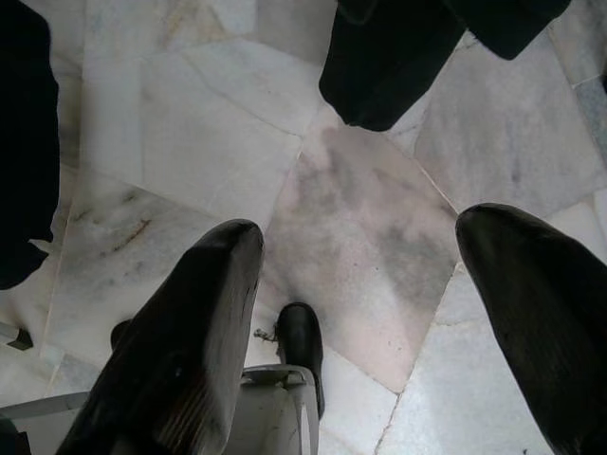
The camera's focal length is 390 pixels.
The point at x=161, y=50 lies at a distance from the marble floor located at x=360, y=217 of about forty-four centimetres.
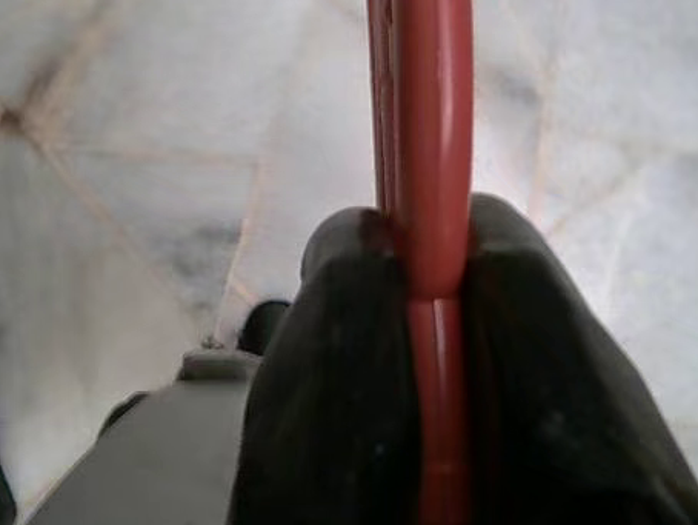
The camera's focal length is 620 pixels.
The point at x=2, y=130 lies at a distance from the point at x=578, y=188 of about fifty-nine centimetres.
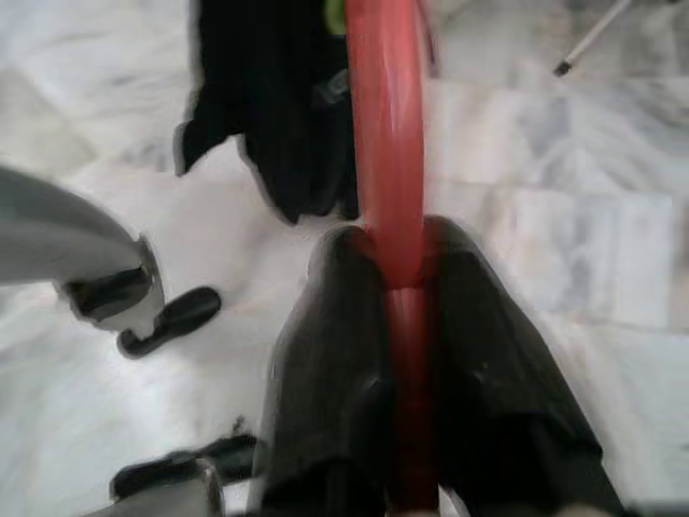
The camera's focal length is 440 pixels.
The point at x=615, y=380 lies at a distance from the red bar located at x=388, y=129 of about ninety-three centimetres.
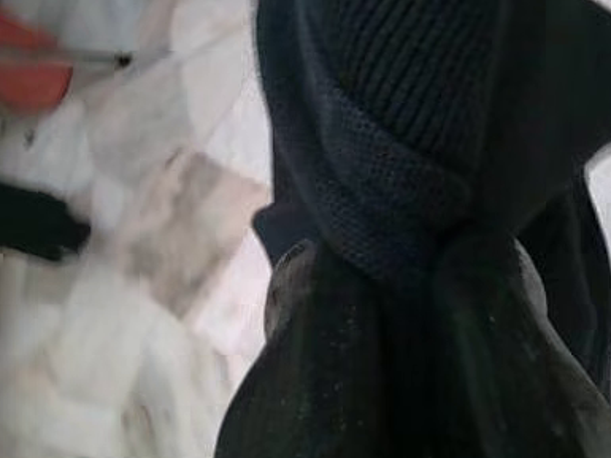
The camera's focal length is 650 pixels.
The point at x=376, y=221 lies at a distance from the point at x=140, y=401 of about one hundred twenty-seven centimetres.
